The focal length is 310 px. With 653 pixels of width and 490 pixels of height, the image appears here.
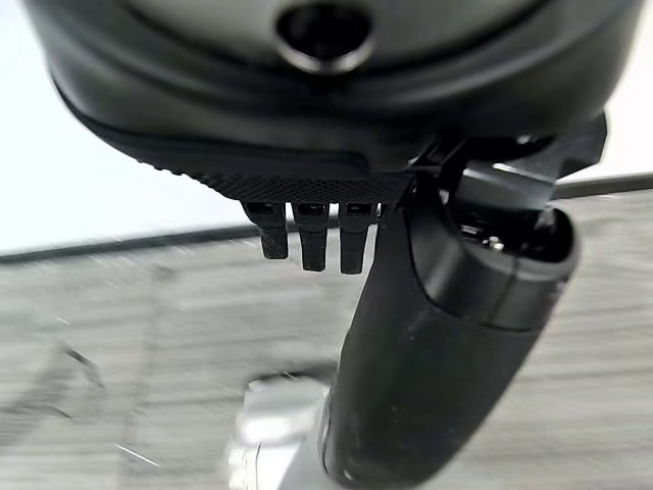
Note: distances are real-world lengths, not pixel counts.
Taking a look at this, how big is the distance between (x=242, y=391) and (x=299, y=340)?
14.6 cm

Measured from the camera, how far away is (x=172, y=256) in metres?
0.73

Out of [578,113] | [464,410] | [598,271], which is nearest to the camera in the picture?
[578,113]

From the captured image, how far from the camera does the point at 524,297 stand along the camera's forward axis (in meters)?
0.06

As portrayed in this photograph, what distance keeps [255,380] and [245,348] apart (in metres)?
0.07

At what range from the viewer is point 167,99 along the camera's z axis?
50 millimetres

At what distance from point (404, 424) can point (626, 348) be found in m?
0.69

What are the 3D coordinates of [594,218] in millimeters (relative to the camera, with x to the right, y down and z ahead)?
(495, -76, 608)

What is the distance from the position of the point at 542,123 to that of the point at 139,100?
67mm

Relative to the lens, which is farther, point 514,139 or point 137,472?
point 137,472

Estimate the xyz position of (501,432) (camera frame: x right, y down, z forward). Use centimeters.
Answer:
(27.2, 29.6, 52.9)

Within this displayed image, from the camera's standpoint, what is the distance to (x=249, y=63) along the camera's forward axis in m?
0.05

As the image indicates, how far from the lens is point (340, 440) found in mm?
89

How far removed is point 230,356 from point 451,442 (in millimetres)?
633

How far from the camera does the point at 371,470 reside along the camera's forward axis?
0.09 m

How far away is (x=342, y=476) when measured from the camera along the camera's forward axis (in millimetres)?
94

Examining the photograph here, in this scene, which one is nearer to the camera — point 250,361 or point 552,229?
point 552,229

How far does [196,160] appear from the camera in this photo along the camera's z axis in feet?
0.20

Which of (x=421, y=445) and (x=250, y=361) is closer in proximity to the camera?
(x=421, y=445)

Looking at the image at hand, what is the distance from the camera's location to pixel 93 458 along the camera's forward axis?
61.4cm

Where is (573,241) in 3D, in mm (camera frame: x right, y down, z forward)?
(45, -3, 61)

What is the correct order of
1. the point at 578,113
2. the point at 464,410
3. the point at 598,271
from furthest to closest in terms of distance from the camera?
the point at 598,271
the point at 464,410
the point at 578,113

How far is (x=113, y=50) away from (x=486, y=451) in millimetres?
656
